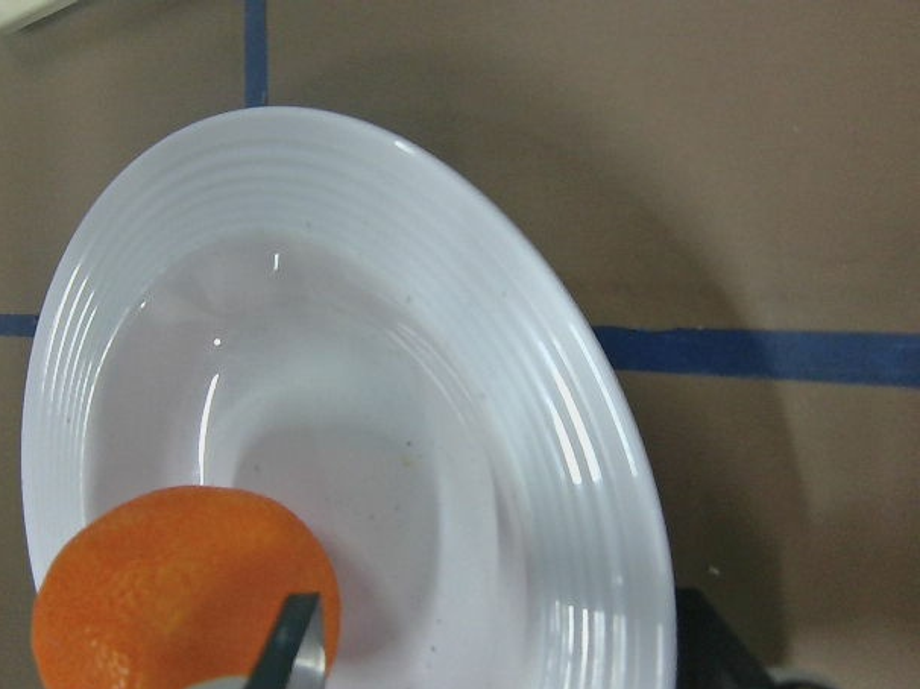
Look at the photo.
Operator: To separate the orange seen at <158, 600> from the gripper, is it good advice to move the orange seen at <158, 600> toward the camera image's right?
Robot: no
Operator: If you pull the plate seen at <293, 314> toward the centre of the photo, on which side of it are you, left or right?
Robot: right
